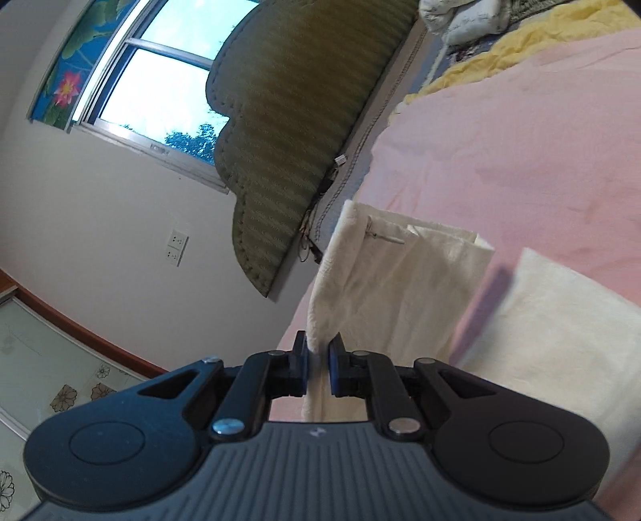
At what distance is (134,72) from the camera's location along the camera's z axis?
1.205 meters

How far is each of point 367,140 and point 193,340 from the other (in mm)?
1367

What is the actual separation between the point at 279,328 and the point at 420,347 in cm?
151.1

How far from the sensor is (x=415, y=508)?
3.5 centimetres

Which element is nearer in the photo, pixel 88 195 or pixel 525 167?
pixel 525 167

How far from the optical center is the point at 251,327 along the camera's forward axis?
1604 mm

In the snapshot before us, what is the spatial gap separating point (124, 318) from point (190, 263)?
0.575 m

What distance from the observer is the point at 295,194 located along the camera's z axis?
1412 mm

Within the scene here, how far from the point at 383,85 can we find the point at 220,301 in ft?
4.587

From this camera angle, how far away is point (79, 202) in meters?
1.278

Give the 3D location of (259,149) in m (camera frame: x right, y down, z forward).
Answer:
(-0.282, -0.581, 1.336)

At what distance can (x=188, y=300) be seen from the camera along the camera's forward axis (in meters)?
1.520

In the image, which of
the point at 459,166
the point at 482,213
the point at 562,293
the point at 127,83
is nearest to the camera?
the point at 562,293

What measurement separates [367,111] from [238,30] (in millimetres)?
833

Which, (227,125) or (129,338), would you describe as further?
(129,338)

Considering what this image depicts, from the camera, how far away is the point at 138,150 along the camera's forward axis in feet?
4.271

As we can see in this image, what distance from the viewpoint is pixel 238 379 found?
3.10 inches

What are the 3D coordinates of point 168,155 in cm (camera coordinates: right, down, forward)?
(-78.1, -60.5, 134.6)

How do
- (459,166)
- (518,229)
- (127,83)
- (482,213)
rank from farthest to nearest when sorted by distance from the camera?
(127,83) > (459,166) > (482,213) > (518,229)

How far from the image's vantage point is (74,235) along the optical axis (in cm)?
131.7

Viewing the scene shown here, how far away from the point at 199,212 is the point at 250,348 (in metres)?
0.798

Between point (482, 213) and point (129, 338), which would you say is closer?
point (482, 213)

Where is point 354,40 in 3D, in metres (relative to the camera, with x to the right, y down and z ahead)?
(0.193, -1.243, 1.263)
